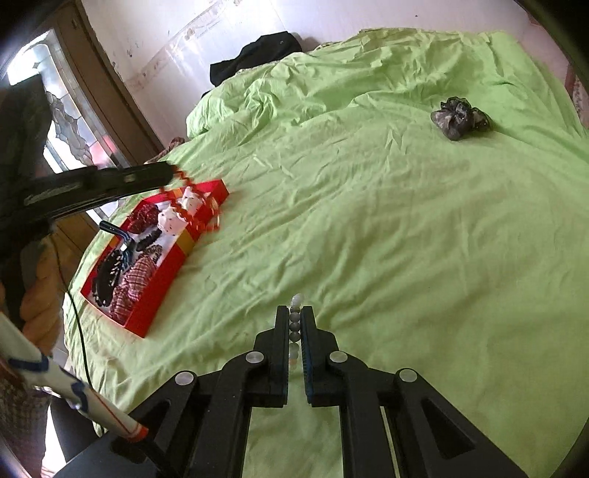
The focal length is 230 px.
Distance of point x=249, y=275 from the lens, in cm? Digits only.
21.8
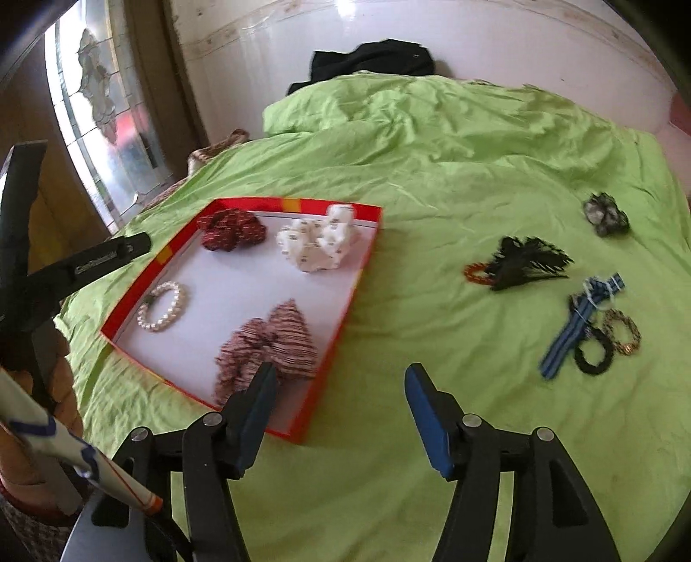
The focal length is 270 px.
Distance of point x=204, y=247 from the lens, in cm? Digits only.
30.1
